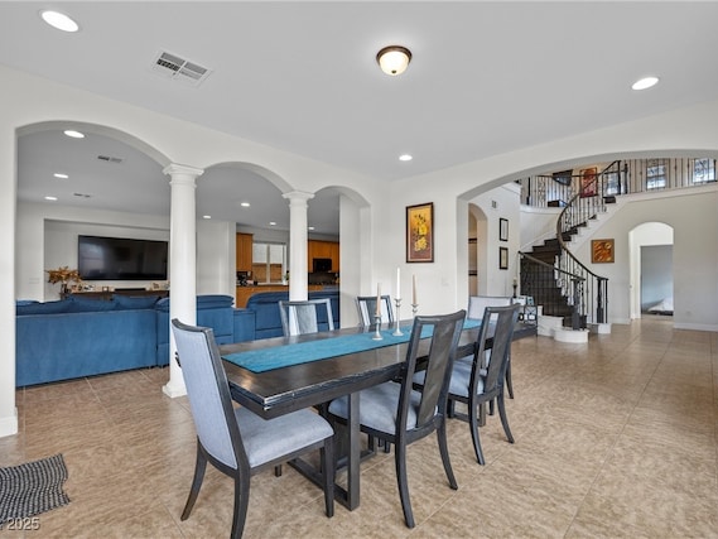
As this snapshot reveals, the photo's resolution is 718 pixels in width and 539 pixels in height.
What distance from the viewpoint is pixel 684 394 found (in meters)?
3.22

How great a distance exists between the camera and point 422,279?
5167mm

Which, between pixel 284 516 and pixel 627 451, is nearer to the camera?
pixel 284 516

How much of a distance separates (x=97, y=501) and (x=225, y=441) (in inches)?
39.6

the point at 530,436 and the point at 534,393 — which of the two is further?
the point at 534,393

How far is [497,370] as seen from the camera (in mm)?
2362

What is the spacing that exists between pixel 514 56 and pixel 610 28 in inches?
21.0

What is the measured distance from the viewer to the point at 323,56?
7.86ft

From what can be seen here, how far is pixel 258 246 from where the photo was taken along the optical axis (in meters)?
11.0

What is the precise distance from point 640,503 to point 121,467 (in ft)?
9.44

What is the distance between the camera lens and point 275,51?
2.36m

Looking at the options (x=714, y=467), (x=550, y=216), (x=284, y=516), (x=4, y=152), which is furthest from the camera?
(x=550, y=216)

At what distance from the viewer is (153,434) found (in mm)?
2634

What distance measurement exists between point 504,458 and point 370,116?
9.70 feet

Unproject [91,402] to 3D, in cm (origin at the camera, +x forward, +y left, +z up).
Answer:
(328, 239, -118)

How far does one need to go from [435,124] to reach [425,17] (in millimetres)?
1515

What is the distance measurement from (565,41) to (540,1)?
1.48ft

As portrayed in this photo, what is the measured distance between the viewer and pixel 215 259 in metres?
9.42

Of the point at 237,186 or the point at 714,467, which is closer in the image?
the point at 714,467

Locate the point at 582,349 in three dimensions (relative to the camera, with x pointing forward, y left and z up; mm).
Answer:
(5226, -3360, -1192)

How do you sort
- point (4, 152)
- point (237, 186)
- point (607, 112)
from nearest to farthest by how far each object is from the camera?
point (4, 152), point (607, 112), point (237, 186)

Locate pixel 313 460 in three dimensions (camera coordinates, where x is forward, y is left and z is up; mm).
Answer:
(2204, 276, -1171)

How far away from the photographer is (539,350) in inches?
203
